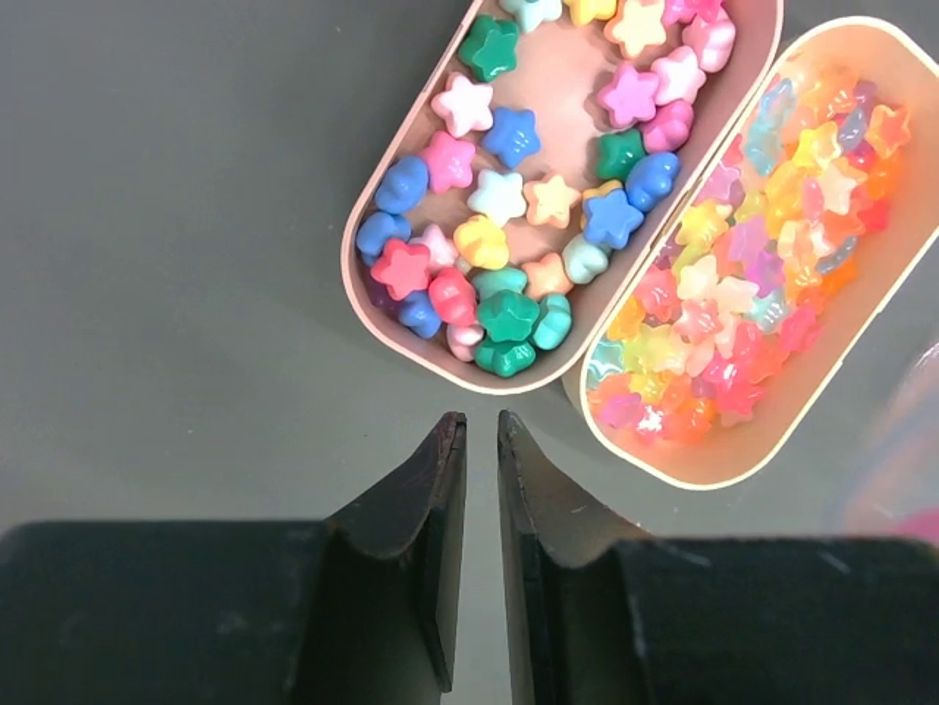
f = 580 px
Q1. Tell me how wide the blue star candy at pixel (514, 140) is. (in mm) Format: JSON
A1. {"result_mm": 21}

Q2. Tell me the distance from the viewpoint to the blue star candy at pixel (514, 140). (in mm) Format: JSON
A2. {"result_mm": 224}

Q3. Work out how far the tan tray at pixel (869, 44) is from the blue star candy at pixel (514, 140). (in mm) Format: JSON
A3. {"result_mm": 139}

